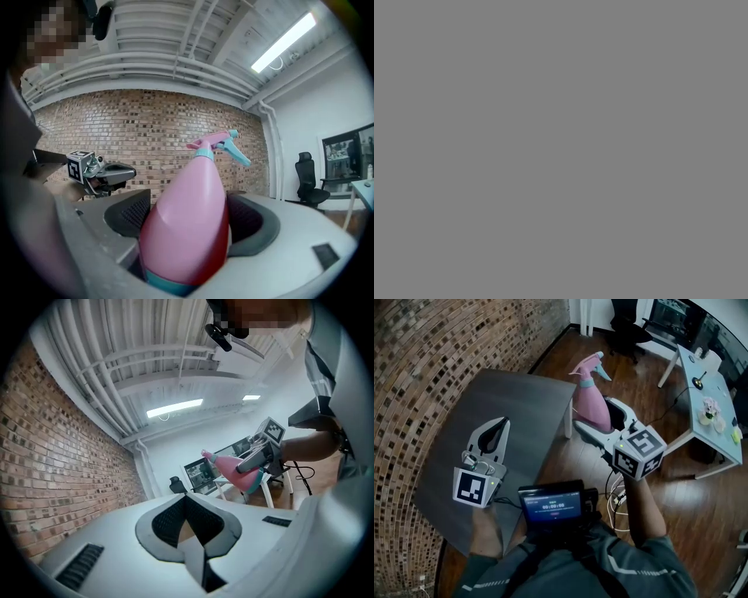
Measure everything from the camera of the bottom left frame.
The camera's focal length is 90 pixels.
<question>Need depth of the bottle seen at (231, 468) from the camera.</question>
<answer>Approximately 217 mm</answer>
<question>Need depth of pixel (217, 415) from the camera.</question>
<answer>Approximately 2960 mm</answer>
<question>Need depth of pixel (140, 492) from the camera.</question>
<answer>Approximately 1978 mm</answer>
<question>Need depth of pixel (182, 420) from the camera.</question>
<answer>Approximately 2562 mm</answer>
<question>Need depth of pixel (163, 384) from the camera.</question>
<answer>Approximately 1330 mm</answer>
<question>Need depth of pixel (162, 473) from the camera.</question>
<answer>Approximately 2518 mm</answer>
